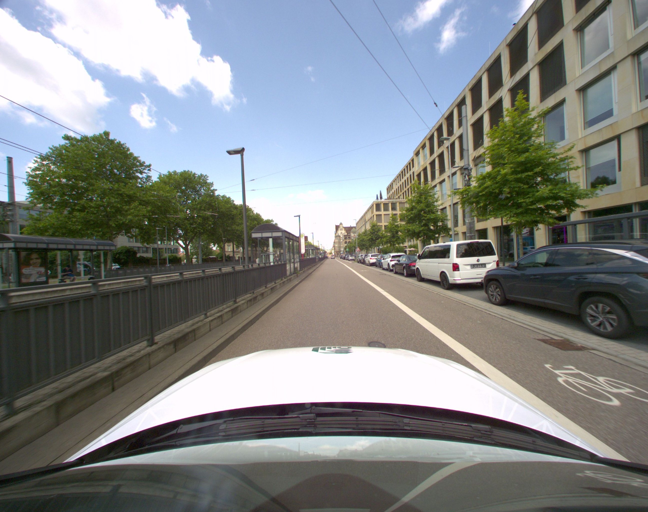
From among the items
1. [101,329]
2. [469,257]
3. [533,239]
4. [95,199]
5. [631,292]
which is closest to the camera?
[101,329]

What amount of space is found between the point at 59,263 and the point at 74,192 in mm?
14802

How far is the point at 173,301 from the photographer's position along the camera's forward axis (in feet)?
12.4

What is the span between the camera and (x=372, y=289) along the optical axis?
10621 millimetres

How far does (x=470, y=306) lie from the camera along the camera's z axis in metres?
7.03

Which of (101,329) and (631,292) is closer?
(101,329)

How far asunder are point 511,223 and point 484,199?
6.74ft

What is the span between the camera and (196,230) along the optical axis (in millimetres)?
41193

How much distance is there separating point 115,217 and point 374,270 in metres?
28.2

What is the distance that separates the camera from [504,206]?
11.8 m

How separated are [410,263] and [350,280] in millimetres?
3857

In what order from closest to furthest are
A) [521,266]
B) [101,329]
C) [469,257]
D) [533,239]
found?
[101,329], [521,266], [469,257], [533,239]

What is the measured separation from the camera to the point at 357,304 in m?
7.55

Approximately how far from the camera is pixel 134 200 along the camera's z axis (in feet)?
91.3

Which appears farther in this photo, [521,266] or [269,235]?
[269,235]

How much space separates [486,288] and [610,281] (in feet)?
10.9

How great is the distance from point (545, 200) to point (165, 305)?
46.4 feet

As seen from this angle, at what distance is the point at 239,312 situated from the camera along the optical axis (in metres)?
6.10

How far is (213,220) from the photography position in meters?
47.7

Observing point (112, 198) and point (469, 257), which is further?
point (112, 198)

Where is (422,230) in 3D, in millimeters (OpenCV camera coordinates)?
(8680, -2161, 22327)

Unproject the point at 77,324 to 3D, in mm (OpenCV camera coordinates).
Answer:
(-2473, 678, 2384)

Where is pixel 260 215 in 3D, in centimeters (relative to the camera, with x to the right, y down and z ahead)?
(-2096, -1174, 7439)
